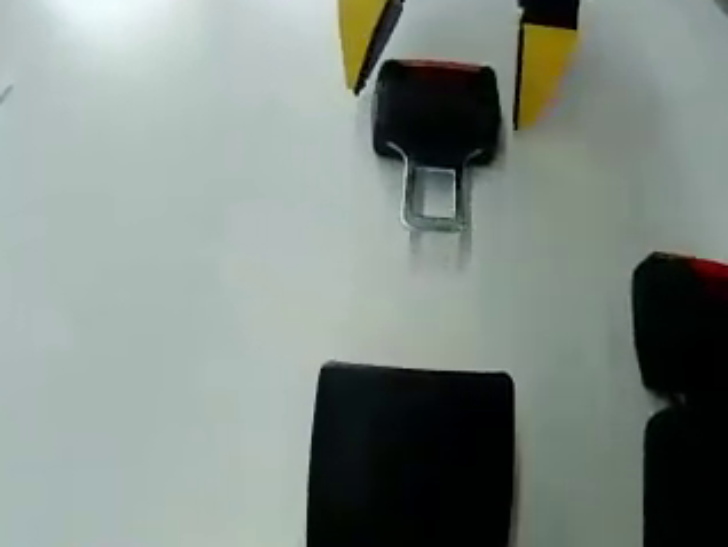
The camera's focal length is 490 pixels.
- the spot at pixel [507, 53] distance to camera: 0.235 m
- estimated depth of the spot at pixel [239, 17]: 0.271 m
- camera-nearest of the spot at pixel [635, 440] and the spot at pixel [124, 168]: The spot at pixel [635, 440]
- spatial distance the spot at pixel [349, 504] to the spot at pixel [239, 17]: 0.288 m
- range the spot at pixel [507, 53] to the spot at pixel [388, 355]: 0.182 m
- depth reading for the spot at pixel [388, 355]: 0.150 m
